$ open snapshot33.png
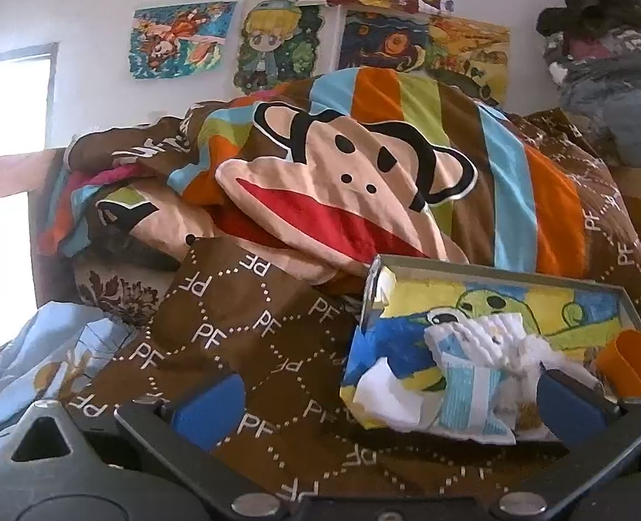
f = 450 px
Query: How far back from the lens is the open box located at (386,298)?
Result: The camera is 0.555 m from the open box located at (386,298).
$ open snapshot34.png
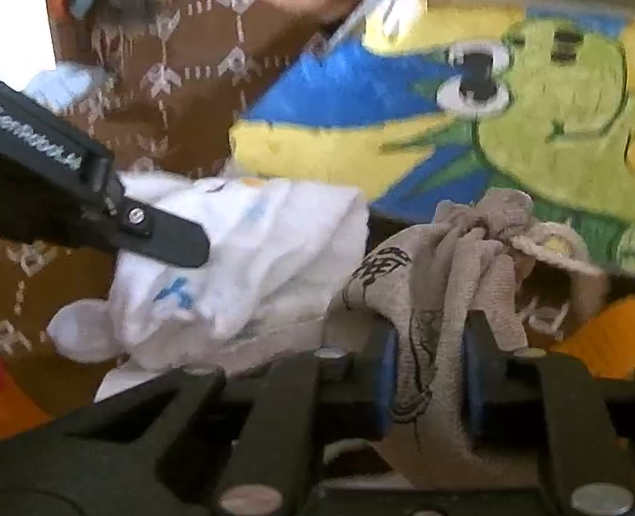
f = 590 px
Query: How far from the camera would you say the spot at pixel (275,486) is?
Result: It's 0.064 m away.
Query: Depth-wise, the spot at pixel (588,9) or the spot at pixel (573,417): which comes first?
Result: Pretty sure it's the spot at pixel (573,417).
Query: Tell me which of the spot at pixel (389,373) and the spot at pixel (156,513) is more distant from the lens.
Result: The spot at pixel (389,373) sits farther back.
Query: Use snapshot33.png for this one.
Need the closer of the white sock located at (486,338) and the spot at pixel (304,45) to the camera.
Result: The nearer one is the white sock located at (486,338).
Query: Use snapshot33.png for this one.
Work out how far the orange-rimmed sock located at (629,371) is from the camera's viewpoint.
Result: Maybe 0.361 m.
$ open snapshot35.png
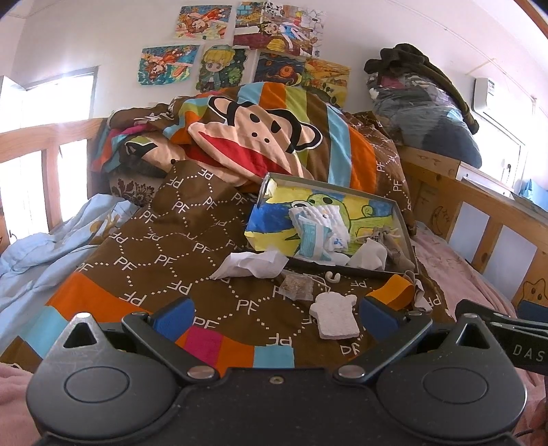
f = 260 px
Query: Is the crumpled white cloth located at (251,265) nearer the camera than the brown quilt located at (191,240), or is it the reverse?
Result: The crumpled white cloth sits closer.
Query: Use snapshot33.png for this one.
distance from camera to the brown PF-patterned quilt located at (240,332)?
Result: It's about 0.501 m away.
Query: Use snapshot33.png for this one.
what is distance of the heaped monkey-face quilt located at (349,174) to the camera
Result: That's 0.602 m.
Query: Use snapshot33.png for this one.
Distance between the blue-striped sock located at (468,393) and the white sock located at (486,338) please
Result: Somewhere around 0.097 m.
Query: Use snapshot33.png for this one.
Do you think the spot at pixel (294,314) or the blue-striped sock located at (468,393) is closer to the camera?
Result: Pretty sure it's the blue-striped sock located at (468,393).
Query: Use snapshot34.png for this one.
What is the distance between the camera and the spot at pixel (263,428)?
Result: Estimated at 0.077 m.
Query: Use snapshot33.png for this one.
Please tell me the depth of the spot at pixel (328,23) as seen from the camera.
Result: Looks like 1.297 m.
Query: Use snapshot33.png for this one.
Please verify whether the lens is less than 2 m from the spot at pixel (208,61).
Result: yes
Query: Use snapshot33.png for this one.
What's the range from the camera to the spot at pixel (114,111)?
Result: It's about 1.451 m away.
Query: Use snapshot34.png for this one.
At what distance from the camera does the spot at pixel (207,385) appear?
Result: Around 0.090 m.
